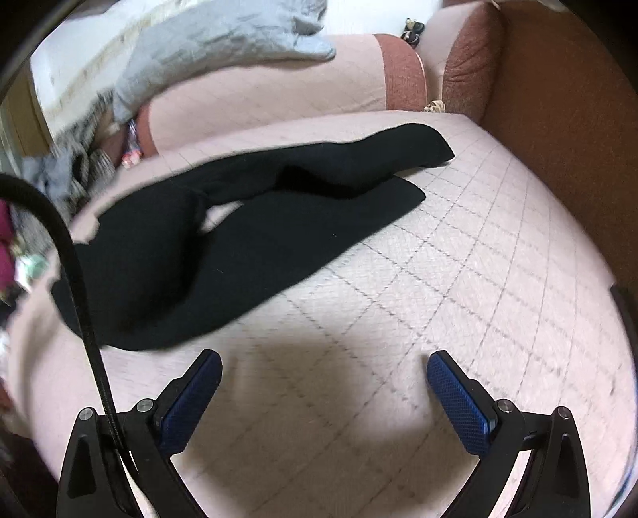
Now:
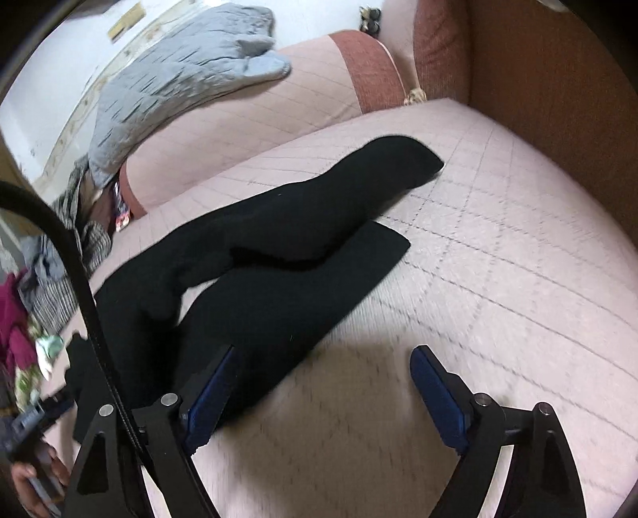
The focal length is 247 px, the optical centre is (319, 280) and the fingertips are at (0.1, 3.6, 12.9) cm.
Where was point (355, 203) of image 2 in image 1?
[390, 159]
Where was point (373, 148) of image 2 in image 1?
[405, 129]
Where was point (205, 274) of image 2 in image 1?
[235, 195]
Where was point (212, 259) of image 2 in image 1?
[247, 182]
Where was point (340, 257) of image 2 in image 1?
[372, 194]
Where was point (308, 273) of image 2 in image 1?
[345, 201]
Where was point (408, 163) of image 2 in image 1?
[431, 145]
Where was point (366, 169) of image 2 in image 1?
[397, 142]
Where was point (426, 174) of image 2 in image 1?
[440, 159]
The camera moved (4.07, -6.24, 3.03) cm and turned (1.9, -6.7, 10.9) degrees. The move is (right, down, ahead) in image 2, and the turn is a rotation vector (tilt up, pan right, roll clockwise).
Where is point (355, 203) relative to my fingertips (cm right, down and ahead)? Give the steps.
In image 1: (390, 159)
Lens distortion: too large to triangulate
Depth ≈ 17.2 cm
Right of the camera ≈ 2.6 cm
Down from the camera ≈ -5.6 cm
Offset = (right, down, depth) - fingertips = (2.6, -5.6, 17.2) - (0.1, 3.6, 12.9) = (2.5, -9.2, 4.3) cm
Would the fingertips close on that exact spot? no
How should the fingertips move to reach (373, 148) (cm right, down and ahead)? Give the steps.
In image 1: (405, 129)
Lens distortion: too large to triangulate
Depth ≈ 17.8 cm
Right of the camera ≈ 4.4 cm
Down from the camera ≈ -10.8 cm
Offset = (right, down, depth) - fingertips = (4.4, -10.8, 17.8) - (0.1, 3.6, 12.9) = (4.3, -14.4, 4.9) cm
Would the fingertips close on that exact spot? no
